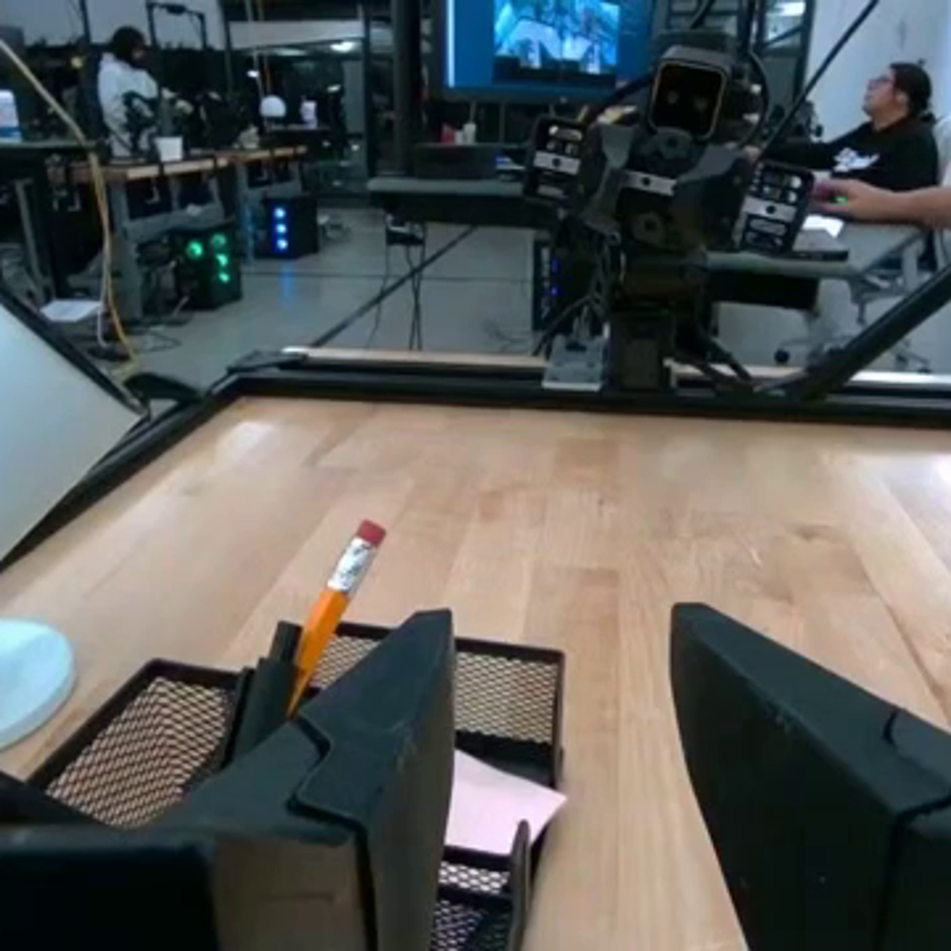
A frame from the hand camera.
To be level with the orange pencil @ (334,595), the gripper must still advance 93 mm.
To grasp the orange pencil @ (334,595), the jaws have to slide left.
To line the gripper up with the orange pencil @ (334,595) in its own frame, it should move 45 mm to the left and 43 mm down.
